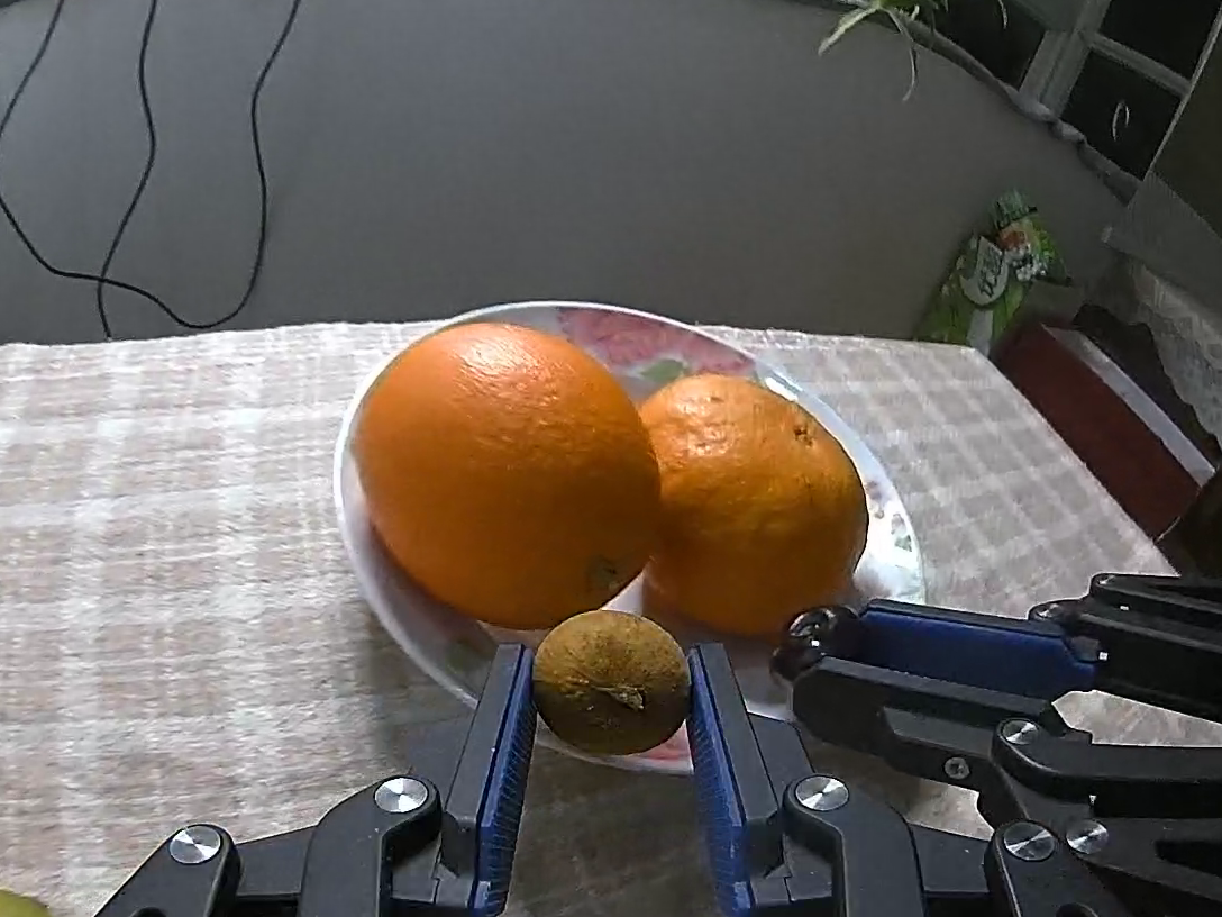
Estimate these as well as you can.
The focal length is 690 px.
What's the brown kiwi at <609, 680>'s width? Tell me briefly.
Around 26 mm across.
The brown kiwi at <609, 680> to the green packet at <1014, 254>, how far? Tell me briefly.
roughly 864 mm
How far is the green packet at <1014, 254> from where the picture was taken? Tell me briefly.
729 mm, roughly.
